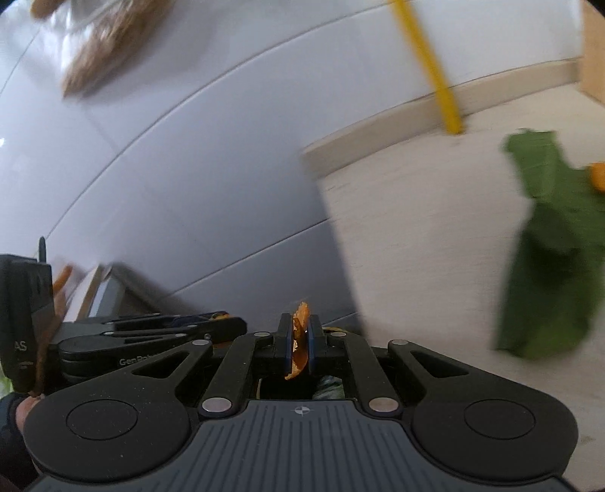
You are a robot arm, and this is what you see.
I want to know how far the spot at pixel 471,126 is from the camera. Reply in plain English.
Estimated at 27.8 centimeters.
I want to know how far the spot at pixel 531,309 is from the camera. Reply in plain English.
Estimated at 13.0 centimeters.
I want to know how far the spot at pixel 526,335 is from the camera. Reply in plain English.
Estimated at 12.5 centimeters.
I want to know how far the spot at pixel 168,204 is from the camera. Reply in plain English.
Estimated at 37.0 centimeters.
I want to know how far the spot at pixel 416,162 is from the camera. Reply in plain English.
Estimated at 28.3 centimeters.
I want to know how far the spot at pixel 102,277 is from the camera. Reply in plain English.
Estimated at 40.3 centimeters.
